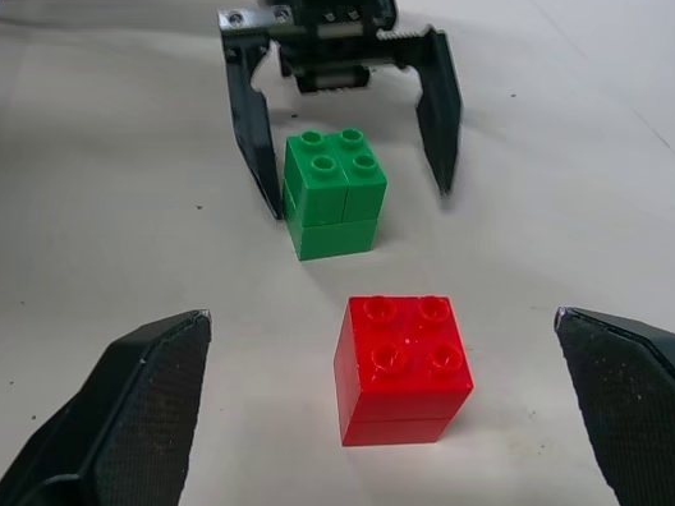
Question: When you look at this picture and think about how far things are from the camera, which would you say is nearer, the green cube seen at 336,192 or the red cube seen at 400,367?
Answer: red cube

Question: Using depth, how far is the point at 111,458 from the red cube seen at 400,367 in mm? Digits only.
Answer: 82

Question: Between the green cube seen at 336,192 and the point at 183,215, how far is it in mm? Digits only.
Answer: 69

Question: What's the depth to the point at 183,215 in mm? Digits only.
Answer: 208

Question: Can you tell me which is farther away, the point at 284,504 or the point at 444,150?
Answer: point at 444,150

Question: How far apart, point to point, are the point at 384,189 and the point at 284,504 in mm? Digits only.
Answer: 109

